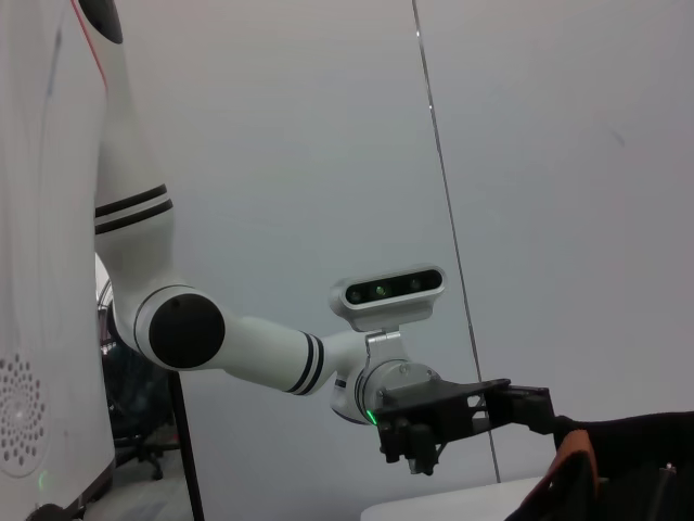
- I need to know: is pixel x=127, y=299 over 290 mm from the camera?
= yes
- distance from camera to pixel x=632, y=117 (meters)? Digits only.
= 0.877
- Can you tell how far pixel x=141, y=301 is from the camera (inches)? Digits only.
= 21.6
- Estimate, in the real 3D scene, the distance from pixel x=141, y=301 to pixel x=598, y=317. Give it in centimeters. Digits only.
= 60.6
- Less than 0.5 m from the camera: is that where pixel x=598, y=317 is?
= no
